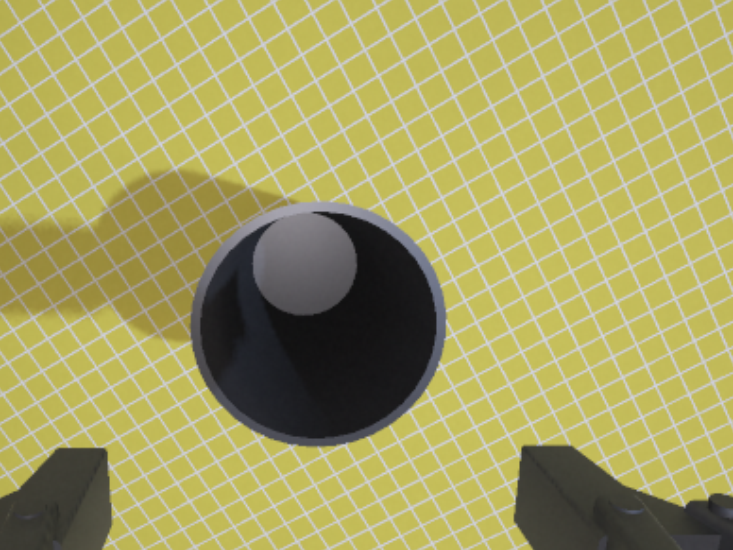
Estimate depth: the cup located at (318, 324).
11.4 in.
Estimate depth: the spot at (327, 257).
11.8 in.
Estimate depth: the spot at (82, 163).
10.9 in.
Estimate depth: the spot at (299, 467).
12.7 in.
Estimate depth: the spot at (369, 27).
11.2 in.
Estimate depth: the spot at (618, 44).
11.9 in.
